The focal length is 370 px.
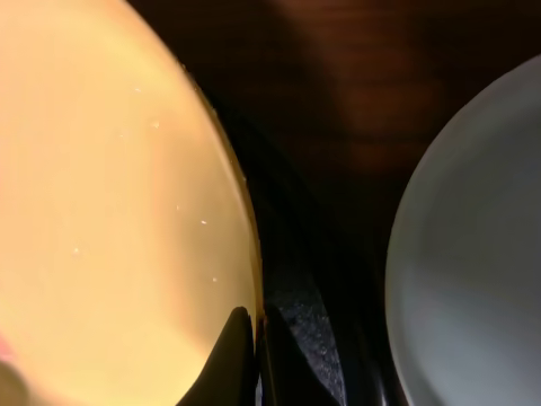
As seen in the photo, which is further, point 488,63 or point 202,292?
point 488,63

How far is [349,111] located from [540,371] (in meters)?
0.12

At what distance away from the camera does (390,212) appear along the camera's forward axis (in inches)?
5.86

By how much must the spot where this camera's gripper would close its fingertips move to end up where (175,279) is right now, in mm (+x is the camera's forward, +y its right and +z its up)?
(26, -25, 9)

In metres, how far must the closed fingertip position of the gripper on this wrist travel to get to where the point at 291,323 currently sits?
0.06

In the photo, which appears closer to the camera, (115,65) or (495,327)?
(115,65)

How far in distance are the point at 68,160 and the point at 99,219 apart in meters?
0.02

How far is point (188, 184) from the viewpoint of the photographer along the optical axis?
0.373ft

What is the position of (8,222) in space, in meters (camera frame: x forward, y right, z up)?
(0.138, -0.105, -0.008)

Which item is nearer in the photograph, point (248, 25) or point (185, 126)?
point (185, 126)

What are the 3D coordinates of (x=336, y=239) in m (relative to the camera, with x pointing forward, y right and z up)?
(0.150, 0.026, -0.015)

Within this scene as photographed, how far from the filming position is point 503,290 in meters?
0.14

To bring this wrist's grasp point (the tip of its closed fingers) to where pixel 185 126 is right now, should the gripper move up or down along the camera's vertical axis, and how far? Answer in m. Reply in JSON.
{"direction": "up", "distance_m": 0.058}

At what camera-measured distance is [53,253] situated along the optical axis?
0.442 ft

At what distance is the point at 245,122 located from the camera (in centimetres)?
15.7

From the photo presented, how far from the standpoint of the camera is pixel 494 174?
0.463 feet

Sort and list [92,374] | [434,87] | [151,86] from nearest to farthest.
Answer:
[151,86] < [92,374] < [434,87]

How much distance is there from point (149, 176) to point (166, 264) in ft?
0.10

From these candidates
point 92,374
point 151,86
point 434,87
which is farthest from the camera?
point 434,87

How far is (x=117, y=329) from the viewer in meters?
0.13

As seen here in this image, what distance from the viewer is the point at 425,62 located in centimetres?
15.3

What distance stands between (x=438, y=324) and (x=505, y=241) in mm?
39

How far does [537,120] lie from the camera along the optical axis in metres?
0.14

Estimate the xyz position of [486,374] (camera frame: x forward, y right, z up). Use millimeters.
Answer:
(137, 78, -62)

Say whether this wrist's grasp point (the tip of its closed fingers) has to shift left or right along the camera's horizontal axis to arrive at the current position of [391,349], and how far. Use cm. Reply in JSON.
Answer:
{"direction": "right", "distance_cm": 5.1}

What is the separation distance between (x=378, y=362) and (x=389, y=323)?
1.8cm

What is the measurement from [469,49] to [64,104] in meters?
0.16
